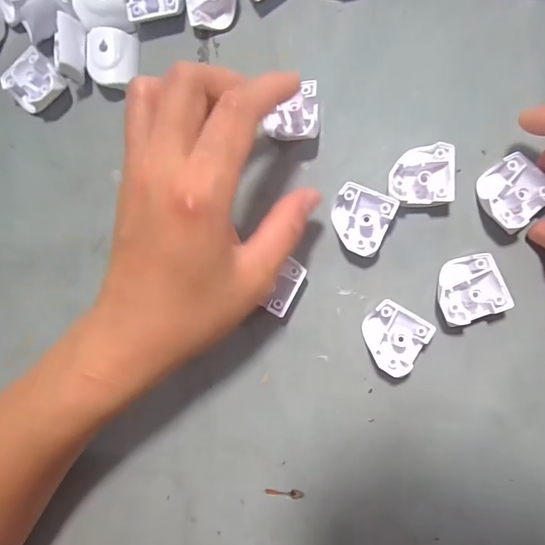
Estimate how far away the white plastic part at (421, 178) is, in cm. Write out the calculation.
Endpoints: (388, 174), (455, 174)
Actual size ≈ 3.5 cm
Size in pixels = 455 − 388 = 67 px
Focal length ≈ 390 px
Distance = focal length × actual size ÷ size in pixels = 390 × 3.5 ÷ 67 = 20.4 cm
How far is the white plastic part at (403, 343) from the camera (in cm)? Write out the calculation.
Endpoints: (363, 319), (418, 355)
Actual size ≈ 3.4 cm
Size in pixels = √((418 − 363)² + (355 − 319)²) = 66 px
Distance = focal length × actual size ÷ size in pixels = 390 × 3.4 ÷ 66 = 20.1 cm
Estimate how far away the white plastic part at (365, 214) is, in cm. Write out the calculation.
Endpoints: (374, 190), (347, 250)
Actual size ≈ 3.5 cm
Size in pixels = √((374 − 347)² + (250 − 190)²) = 66 px
Distance = focal length × actual size ÷ size in pixels = 390 × 3.5 ÷ 66 = 20.7 cm
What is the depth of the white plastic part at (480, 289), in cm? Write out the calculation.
Endpoints: (437, 302), (503, 279)
Actual size ≈ 3.6 cm
Size in pixels = √((503 − 437)² + (302 − 279)²) = 70 px
Distance = focal length × actual size ÷ size in pixels = 390 × 3.6 ÷ 70 = 20.1 cm
